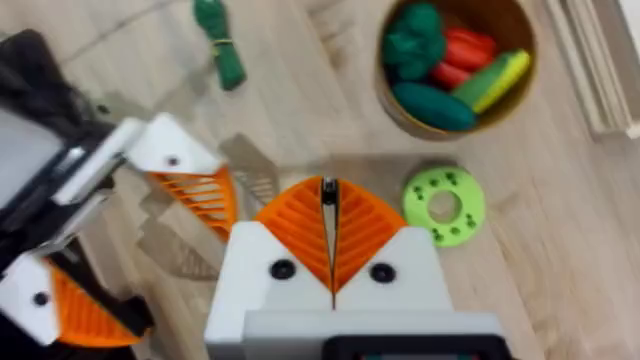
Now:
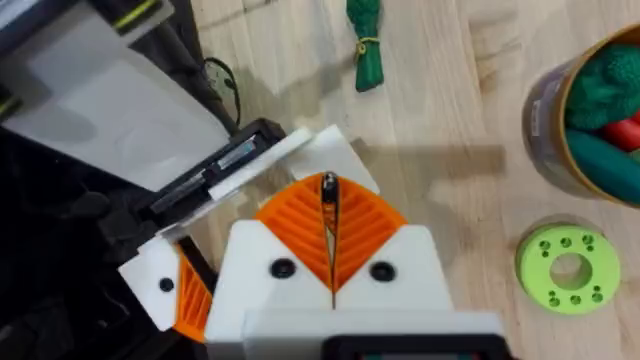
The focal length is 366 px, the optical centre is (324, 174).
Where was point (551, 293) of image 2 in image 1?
[434, 230]
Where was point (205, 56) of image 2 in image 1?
[72, 88]
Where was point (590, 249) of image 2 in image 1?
[455, 184]
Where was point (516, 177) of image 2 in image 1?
[382, 136]
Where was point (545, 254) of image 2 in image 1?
[420, 197]
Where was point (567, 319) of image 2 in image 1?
[453, 250]
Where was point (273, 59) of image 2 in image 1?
[139, 77]
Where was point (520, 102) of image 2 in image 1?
[368, 70]
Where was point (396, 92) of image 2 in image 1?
[261, 84]
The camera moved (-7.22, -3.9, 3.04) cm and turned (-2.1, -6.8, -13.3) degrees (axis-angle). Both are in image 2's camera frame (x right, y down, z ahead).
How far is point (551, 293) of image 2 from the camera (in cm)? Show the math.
Match in image 1: (434, 230)
Lens distortion: small
Without the rotation = (434, 230) rotated by (2.1, 6.8, 13.3) degrees = (467, 248)
Parallax in x = 467 - 551 = -84 px
Pixels from centre = 467 - 324 = 143 px
Depth = (focal length * move right - pixels from centre * move ahead) / parallax = (366 * (-7.22) - 143 * 3.04) / (-84) = (-2642.52 - 434.72) / (-84) = -3077.24 / (-84) = 36.6 cm
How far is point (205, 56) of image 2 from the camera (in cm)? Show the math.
Match in image 1: (72, 88)
Lens distortion: small
Without the rotation = (72, 88) rotated by (2.1, 6.8, 13.3) degrees = (154, 32)
Parallax in x = 154 - 205 = -51 px
Pixels from centre = 154 - 324 = -170 px
Depth = (focal length * move right - pixels from centre * move ahead) / parallax = (366 * (-7.22) - (-170) * 3.04) / (-51) = (-2642.52 - (-516.8)) / (-51) = -2125.72 / (-51) = 41.7 cm
